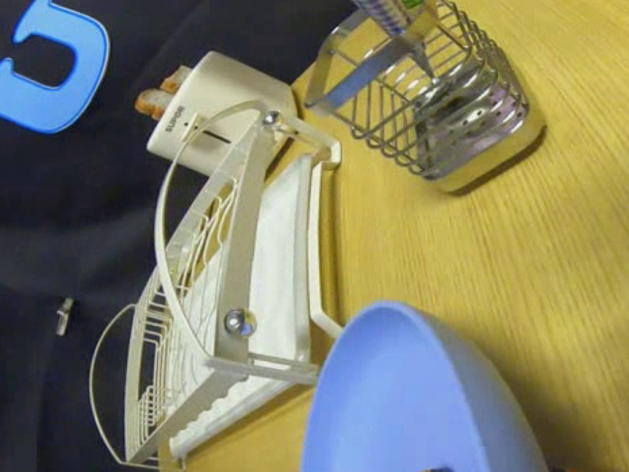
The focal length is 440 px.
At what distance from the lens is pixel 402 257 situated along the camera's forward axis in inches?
9.73

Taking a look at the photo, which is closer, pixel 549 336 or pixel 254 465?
pixel 549 336

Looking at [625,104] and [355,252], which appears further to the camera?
[355,252]

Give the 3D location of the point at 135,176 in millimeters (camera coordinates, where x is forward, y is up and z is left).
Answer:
(950, 163, 423)

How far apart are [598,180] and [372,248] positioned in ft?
0.497

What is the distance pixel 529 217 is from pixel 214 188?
1.116ft

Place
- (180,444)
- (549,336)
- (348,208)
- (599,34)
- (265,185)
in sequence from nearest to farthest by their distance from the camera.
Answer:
(549,336) → (599,34) → (348,208) → (180,444) → (265,185)

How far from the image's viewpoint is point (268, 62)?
2.453 feet

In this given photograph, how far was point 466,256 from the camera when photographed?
20.3cm

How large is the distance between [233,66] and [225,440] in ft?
1.664

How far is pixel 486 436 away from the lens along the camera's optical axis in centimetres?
8.3

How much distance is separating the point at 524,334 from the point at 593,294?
1.37 inches

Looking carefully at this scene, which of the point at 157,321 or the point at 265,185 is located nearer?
the point at 265,185

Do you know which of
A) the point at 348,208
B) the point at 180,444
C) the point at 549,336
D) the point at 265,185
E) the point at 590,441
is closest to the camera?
the point at 590,441

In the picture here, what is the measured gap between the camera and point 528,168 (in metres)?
0.190

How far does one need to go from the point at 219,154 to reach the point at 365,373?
39.5 centimetres

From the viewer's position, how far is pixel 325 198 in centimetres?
35.7

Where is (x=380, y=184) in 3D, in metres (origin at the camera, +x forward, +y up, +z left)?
(0.305, 0.041, -0.044)

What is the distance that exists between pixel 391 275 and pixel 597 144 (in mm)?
137

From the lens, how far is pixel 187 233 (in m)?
0.506

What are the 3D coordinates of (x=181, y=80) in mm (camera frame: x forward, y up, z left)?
(541, 233, 197)

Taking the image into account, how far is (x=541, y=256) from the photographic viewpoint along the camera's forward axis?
0.163m

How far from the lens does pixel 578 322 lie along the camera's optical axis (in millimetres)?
135
